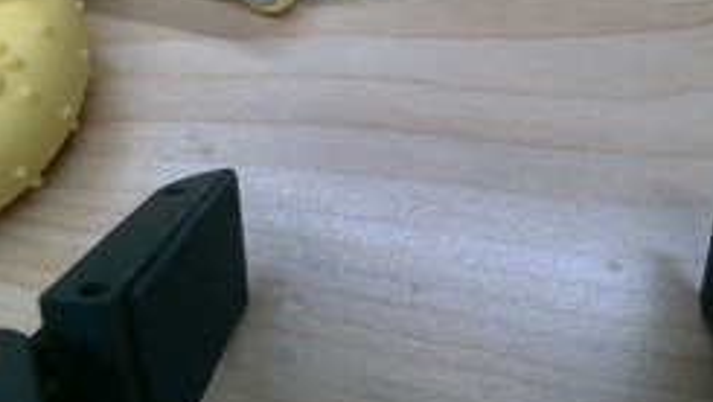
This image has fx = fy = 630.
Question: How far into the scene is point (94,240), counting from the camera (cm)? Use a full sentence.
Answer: From the viewpoint of this photo, point (94,240) is 11.3 centimeters away.

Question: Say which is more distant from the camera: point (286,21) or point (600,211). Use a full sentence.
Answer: Between point (600,211) and point (286,21), the one that lies farther from the camera is point (286,21).

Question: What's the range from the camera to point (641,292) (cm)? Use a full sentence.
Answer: Point (641,292) sits 10.0 centimeters from the camera.

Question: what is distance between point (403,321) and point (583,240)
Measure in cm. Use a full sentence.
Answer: The estimated distance from point (583,240) to point (403,321) is 3.4 centimeters.

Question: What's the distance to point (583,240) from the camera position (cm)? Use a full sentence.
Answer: Along the camera's viewing axis, point (583,240) is 10.5 centimeters out.

